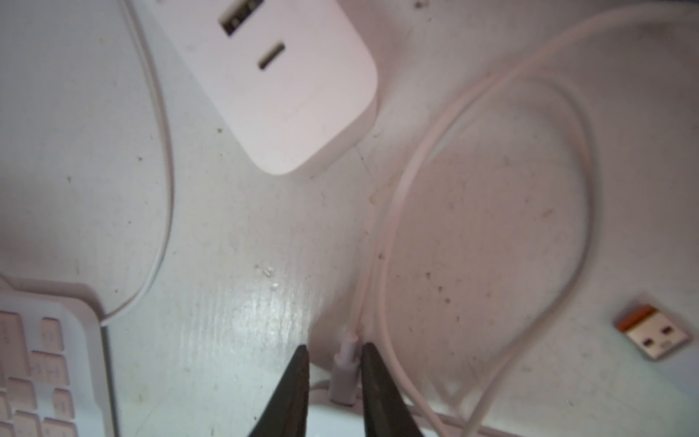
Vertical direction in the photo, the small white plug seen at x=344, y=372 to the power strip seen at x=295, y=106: up.
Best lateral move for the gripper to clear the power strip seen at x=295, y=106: right.
